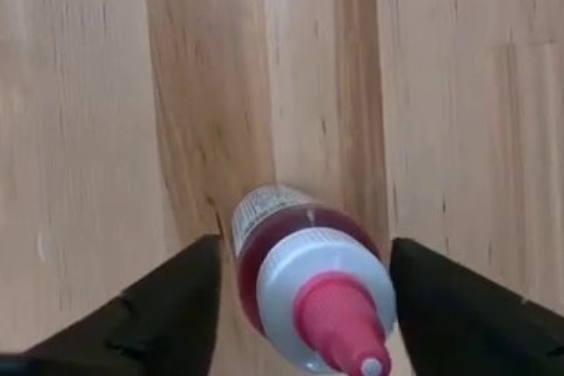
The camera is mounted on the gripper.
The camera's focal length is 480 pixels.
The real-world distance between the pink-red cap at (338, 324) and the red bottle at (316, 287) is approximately 0.4 inches.
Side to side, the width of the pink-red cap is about 0.5 inches.
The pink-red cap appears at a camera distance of 3.1 inches.
